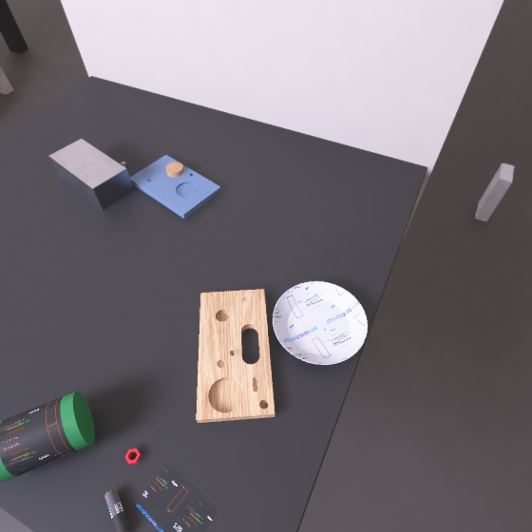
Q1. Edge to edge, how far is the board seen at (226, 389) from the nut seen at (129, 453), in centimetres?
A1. roughly 8.0 centimetres

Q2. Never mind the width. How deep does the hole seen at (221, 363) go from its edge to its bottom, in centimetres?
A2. roughly 0.5 centimetres

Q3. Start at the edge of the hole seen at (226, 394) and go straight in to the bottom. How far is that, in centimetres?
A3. roughly 0.9 centimetres

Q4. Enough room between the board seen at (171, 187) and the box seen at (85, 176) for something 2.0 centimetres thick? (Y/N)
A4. N

